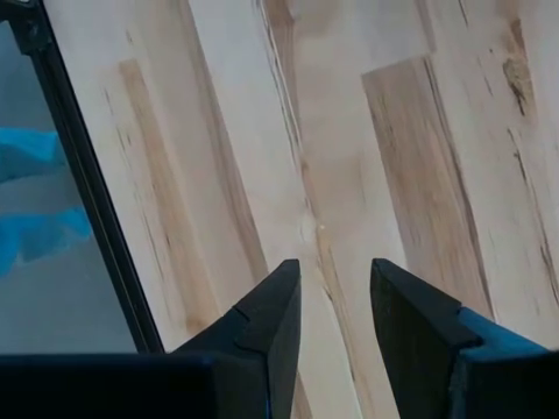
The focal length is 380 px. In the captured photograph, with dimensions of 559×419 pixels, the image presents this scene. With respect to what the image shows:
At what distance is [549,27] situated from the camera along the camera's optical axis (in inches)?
7.51

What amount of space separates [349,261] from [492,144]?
0.354 ft

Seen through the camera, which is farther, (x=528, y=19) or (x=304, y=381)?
(x=304, y=381)

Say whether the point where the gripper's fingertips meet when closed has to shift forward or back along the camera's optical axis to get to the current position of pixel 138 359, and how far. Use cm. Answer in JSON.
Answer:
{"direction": "back", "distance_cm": 7.2}

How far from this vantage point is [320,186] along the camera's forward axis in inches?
9.24

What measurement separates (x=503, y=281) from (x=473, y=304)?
23 millimetres

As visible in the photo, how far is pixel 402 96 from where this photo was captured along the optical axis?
8.42 inches

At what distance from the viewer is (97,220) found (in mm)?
274

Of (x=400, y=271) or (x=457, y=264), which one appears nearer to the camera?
(x=400, y=271)

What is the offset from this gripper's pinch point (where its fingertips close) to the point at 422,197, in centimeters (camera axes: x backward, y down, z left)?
(-11.4, -2.6, -6.7)

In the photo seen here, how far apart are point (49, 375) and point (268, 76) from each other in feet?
0.708

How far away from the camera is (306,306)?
0.252 meters

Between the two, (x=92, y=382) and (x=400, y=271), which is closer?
(x=92, y=382)

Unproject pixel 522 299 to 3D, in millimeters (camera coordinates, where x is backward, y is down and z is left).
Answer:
(-219, 55, -148)

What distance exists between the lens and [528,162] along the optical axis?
0.205 metres

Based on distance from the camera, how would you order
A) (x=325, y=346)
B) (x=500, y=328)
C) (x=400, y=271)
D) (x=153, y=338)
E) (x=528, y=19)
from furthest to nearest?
(x=153, y=338), (x=325, y=346), (x=528, y=19), (x=400, y=271), (x=500, y=328)

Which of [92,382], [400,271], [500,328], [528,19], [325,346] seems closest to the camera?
[92,382]

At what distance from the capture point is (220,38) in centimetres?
23.2

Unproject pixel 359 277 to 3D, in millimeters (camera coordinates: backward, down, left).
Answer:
(-240, 44, -51)

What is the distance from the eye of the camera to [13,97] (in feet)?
3.698

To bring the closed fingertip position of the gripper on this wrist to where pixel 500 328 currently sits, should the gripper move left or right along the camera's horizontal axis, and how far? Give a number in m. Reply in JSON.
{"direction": "right", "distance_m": 0.021}

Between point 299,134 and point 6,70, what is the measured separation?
1.227 m

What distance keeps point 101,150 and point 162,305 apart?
11.5cm

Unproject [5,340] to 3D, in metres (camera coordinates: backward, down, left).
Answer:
(-1.378, 0.457, 0.952)

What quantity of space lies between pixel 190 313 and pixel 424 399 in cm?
22.6

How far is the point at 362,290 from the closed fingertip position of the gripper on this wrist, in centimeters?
14.2

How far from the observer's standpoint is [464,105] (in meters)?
0.207
